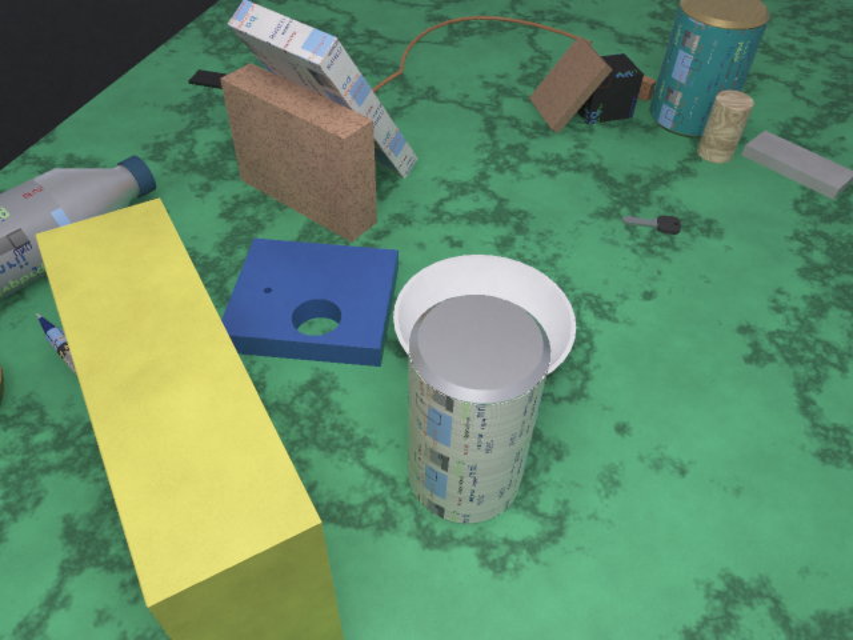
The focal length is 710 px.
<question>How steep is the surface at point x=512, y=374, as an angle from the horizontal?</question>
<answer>roughly 0°</answer>
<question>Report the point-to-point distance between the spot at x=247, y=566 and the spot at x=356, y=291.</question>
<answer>roughly 270 millimeters</answer>
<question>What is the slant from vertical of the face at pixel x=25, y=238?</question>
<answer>roughly 32°</answer>
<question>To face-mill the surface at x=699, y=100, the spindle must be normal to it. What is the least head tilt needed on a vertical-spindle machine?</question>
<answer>roughly 90°</answer>
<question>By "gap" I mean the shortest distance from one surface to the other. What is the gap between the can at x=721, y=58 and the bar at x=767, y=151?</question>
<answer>roughly 29 millimeters</answer>
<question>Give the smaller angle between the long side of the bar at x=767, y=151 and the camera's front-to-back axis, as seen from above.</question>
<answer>roughly 45°</answer>
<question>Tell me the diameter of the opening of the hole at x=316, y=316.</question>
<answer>roughly 33 millimeters</answer>
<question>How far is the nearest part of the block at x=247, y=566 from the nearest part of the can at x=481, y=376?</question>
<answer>roughly 70 millimeters</answer>
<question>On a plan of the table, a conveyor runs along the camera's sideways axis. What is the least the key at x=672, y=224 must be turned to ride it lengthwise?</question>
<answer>roughly 9°</answer>
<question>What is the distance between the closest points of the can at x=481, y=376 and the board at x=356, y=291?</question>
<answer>roughly 62 millimeters</answer>
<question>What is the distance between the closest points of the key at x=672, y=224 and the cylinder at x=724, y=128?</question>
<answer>roughly 97 millimeters</answer>
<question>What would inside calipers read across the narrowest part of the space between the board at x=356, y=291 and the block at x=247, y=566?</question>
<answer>roughly 12 millimeters</answer>
